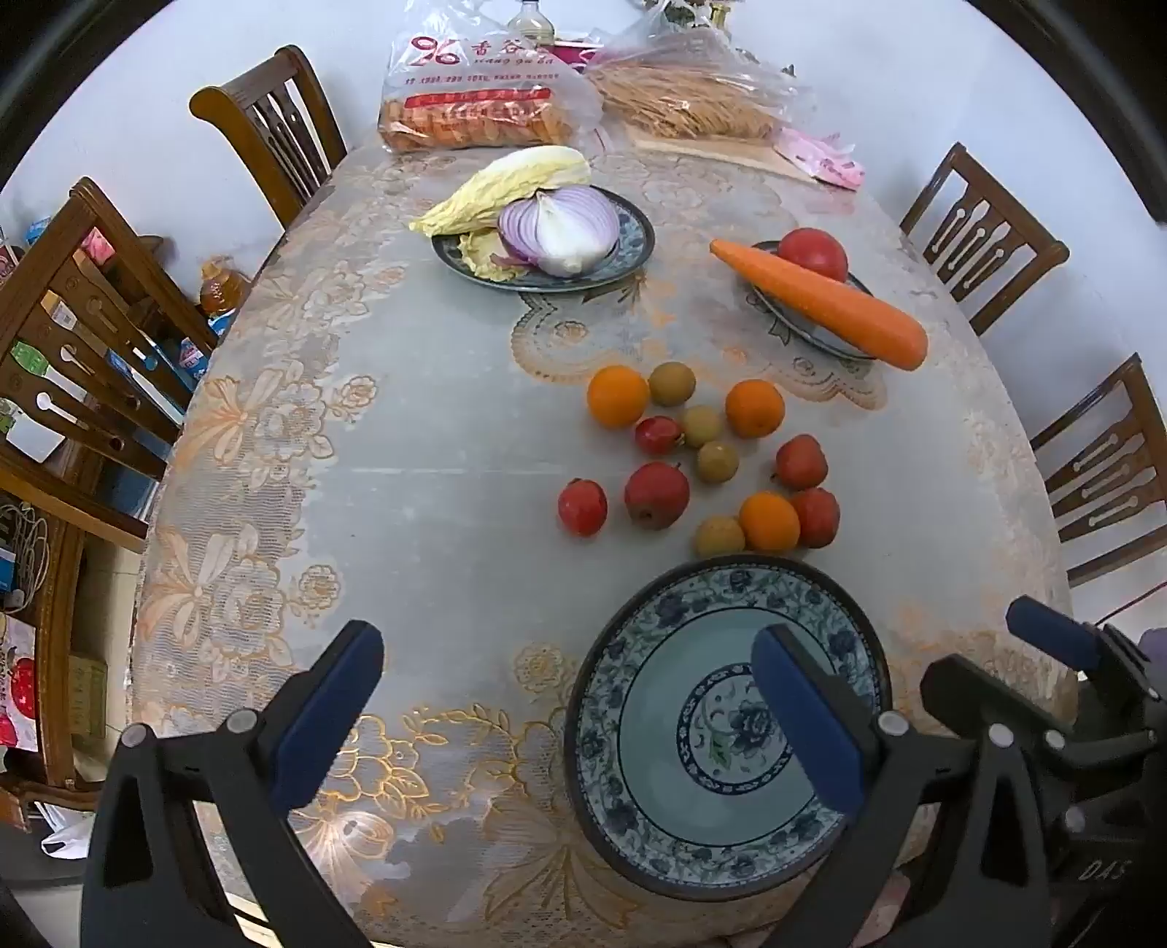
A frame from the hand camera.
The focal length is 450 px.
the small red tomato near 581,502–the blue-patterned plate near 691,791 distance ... 152 mm.
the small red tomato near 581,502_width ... 24 mm.
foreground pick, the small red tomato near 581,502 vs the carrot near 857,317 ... The small red tomato.
